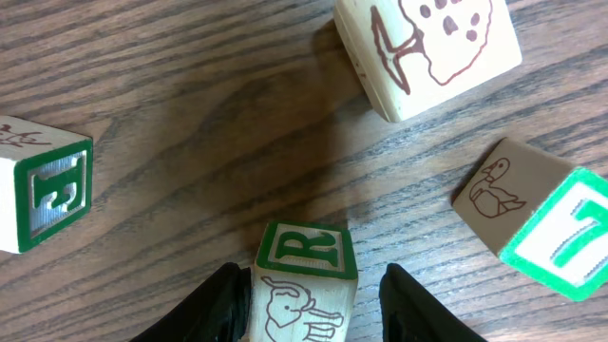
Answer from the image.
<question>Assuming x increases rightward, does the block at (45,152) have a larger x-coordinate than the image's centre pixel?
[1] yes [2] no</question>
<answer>[2] no</answer>
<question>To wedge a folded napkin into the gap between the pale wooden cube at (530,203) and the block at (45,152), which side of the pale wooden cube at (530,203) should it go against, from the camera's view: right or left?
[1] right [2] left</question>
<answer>[2] left</answer>
